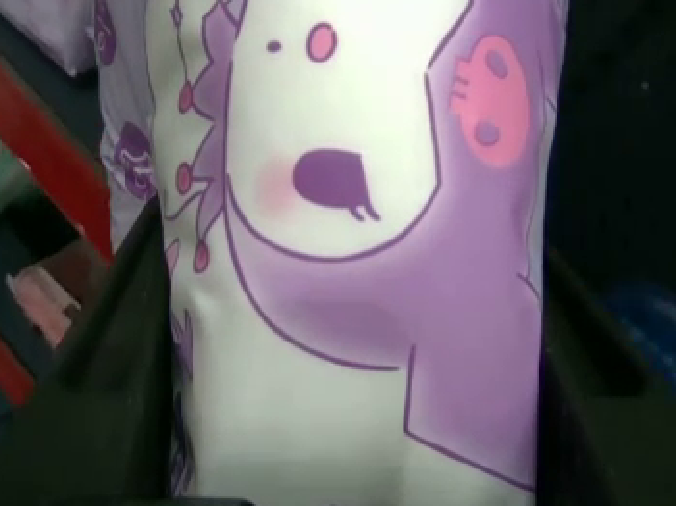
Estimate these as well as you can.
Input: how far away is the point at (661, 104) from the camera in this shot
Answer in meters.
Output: I'd say 0.461 meters.
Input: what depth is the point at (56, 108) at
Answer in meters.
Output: The point at (56, 108) sits about 0.399 meters away.
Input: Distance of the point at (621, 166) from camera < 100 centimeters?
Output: Yes
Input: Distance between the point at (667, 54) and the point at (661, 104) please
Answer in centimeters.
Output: About 3.5 centimeters, straight-line.
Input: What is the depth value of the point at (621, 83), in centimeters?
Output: Roughly 46.9 centimeters from the viewpoint.
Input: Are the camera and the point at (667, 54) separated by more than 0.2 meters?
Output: Yes
